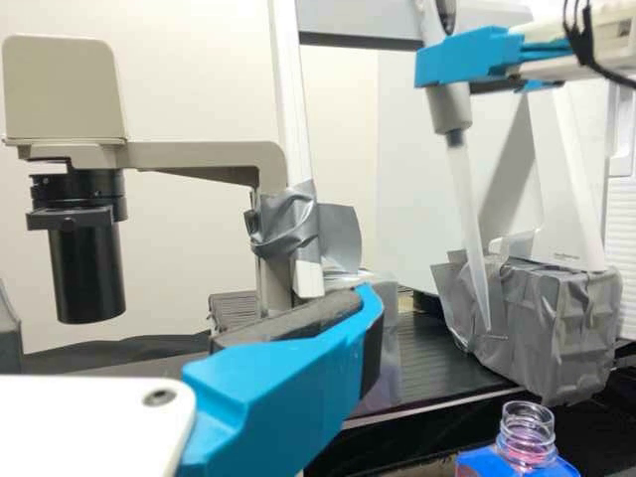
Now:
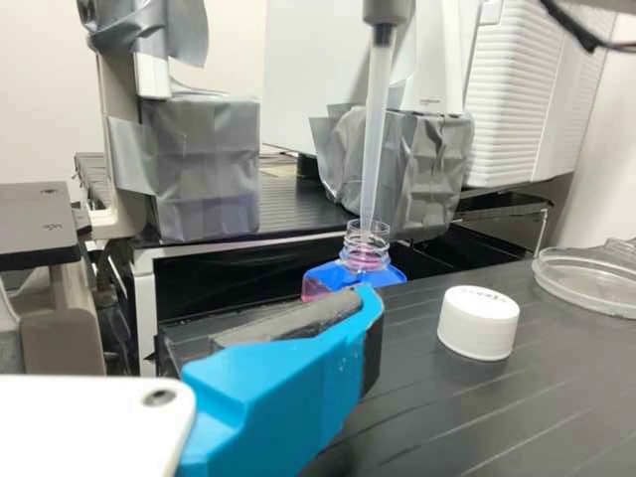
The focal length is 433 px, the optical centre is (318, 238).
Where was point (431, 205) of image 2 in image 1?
[584, 364]
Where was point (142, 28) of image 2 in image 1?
[301, 240]
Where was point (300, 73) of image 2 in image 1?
[414, 216]
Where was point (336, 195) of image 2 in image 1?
[467, 345]
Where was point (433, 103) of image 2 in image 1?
[571, 259]
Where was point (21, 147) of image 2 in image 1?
[161, 284]
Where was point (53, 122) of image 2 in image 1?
[188, 261]
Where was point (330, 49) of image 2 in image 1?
[444, 196]
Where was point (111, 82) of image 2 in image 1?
[271, 281]
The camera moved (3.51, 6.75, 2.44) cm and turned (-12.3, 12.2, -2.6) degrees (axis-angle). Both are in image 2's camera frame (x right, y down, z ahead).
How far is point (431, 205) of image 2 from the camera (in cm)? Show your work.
In image 1: (584, 364)
Lens distortion: small
With the camera's turn undone = (584, 364) rotated by (12.3, -12.2, 2.6) degrees = (460, 269)
Disparity in y = 269 - 205 = 64 px
Pixels from centre = 269 - 238 = 31 px
Depth = (focal length * move down - pixels from centre * move ahead) / disparity = (433 * 6.75 - 31 * 2.44) / 64 = (2922.75 - 75.64) / 64 = 2847.11 / 64 = 44.5 cm
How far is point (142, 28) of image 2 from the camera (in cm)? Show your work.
In image 1: (301, 240)
Lens distortion: small
With the camera's turn undone = (301, 240) rotated by (12.3, -12.2, 2.6) degrees = (207, 141)
Disparity in y = 141 - 28 = 113 px
Pixels from centre = 141 - 238 = -97 px
Depth = (focal length * move down - pixels from centre * move ahead) / disparity = (433 * 6.75 - (-97) * 2.44) / 113 = (2922.75 - (-236.68)) / 113 = 3159.43 / 113 = 28.0 cm
